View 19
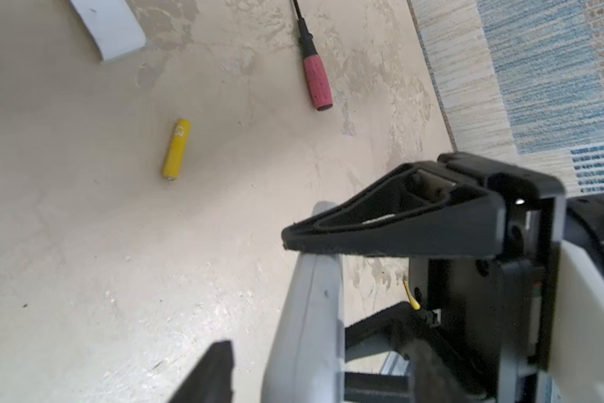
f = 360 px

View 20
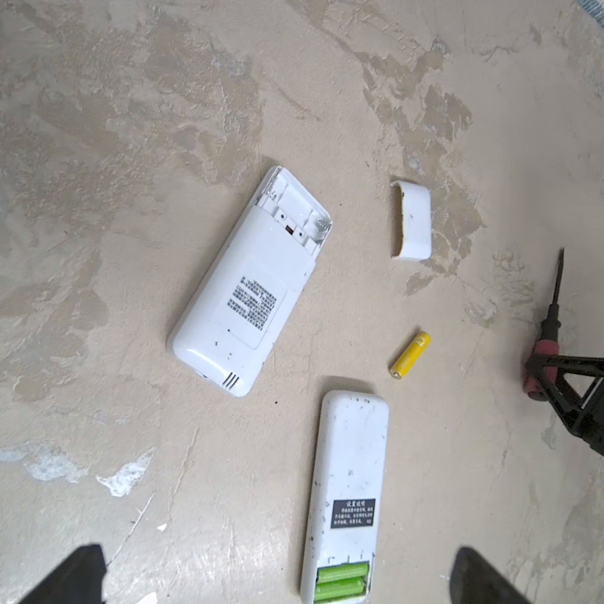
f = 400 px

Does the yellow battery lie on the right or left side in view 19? left
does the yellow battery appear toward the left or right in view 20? right
